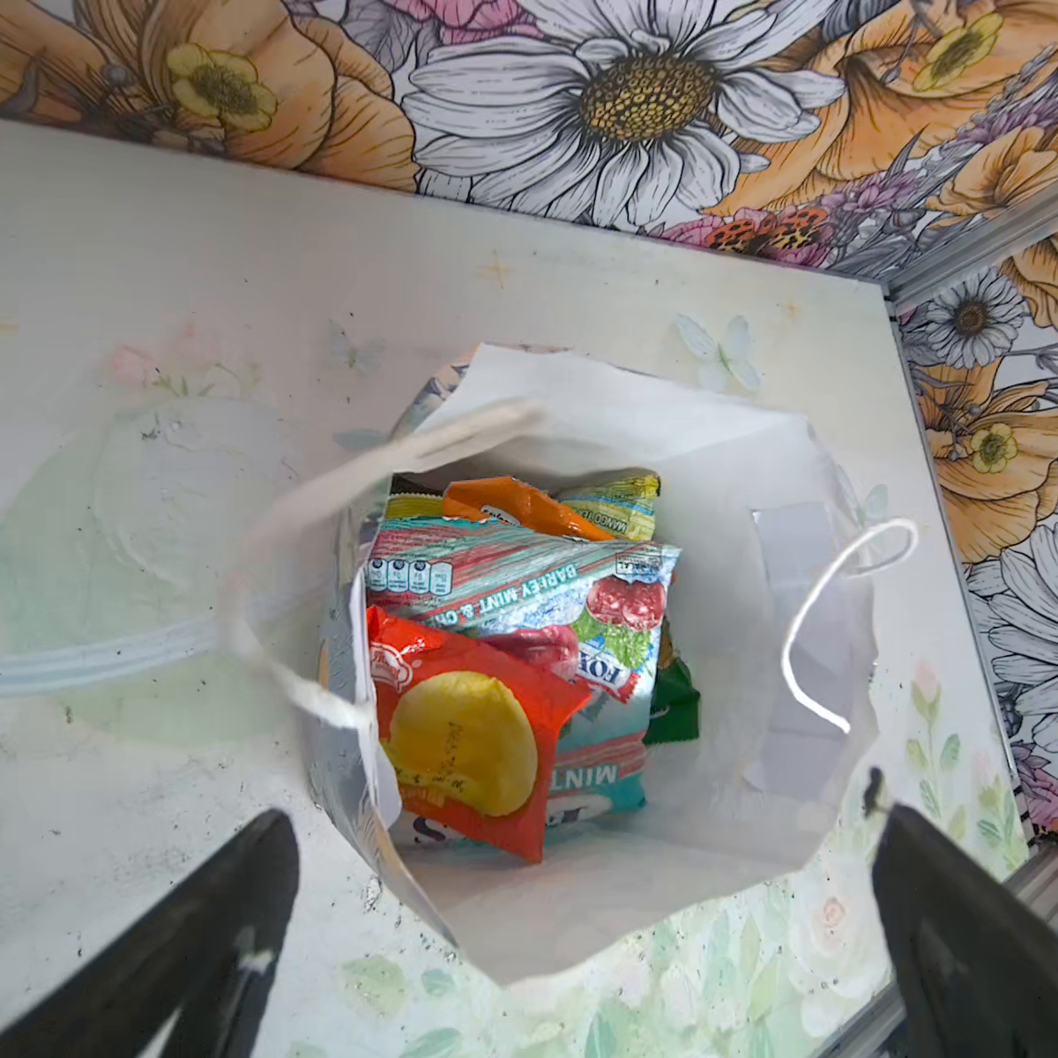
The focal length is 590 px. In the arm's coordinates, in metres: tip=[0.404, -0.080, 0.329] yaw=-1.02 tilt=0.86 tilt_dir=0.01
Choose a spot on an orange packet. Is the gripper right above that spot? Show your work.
Orange packet: pixel (473, 714)
Where the gripper would land: (392, 747)
Offset right in the image: about 0.024 m
Offset up in the image: about 0.011 m
Image right, in the arm's axes = (cos(yaw), sin(yaw)) = (cos(-1.02), sin(-1.02)) = (0.523, -0.852)
Image up, in the arm's axes = (-sin(yaw), cos(yaw)) = (0.852, 0.523)
Move = offset right * image right + offset up * image up = 0.024 * (0.523, -0.852) + 0.011 * (0.852, 0.523) = (0.022, -0.015) m
Target = tip + move = (0.404, -0.080) + (0.022, -0.015) = (0.426, -0.095) m
Length of the move = sqrt(0.022^2 + (-0.015)^2) = 0.027 m
Lined up (within 0.02 m)? 0.027 >= 0.02, so no
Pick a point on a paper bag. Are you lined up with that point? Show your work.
Paper bag: pixel (778, 501)
Where the gripper would land: (392, 747)
Offset right in the image: about 0.152 m
Offset up in the image: about 0.095 m
Image right, in the arm's axes = (cos(yaw), sin(yaw)) = (cos(-1.02), sin(-1.02)) = (0.523, -0.852)
Image up, in the arm's axes = (-sin(yaw), cos(yaw)) = (0.852, 0.523)
Move = offset right * image right + offset up * image up = 0.152 * (0.523, -0.852) + 0.095 * (0.852, 0.523) = (0.160, -0.080) m
Target = tip + move = (0.404, -0.080) + (0.160, -0.080) = (0.564, -0.160) m
Length of the move = sqrt(0.160^2 + (-0.080)^2) = 0.179 m
Lined up (within 0.02 m)? 0.179 >= 0.02, so no
